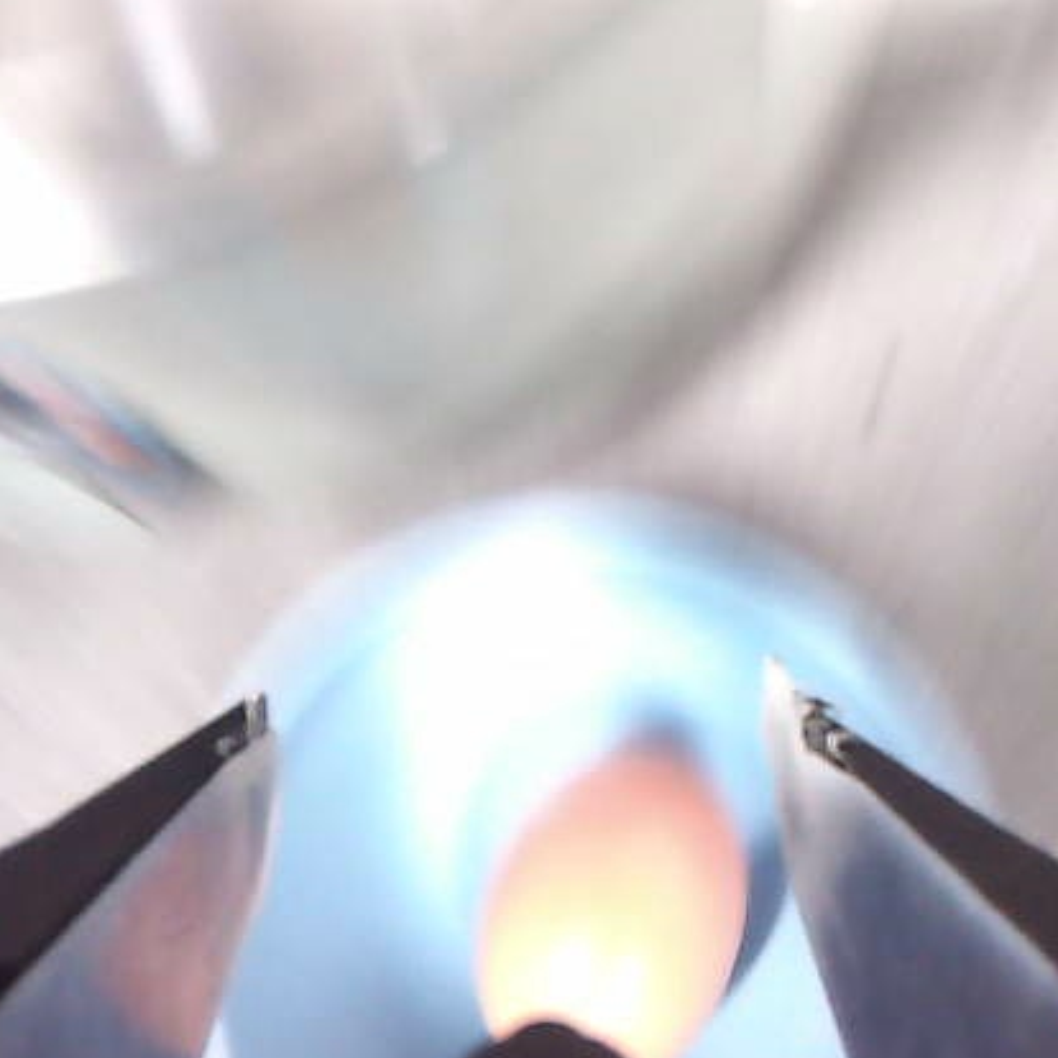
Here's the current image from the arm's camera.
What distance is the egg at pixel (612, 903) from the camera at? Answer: 17.7 centimetres
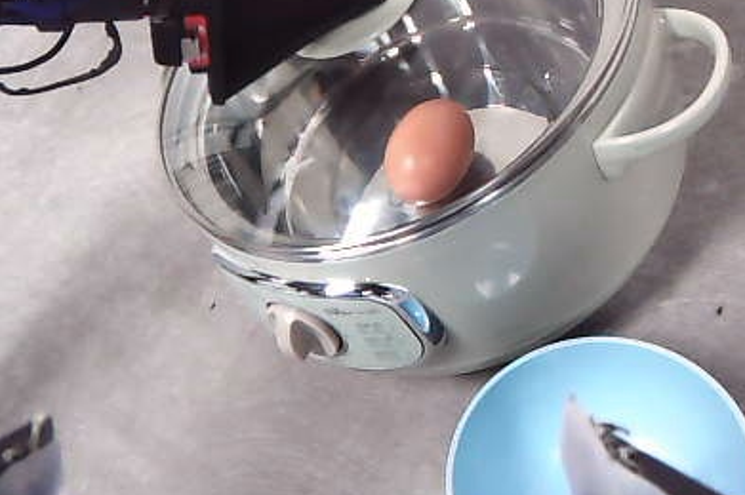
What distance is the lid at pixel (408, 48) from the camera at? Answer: 46.9 centimetres
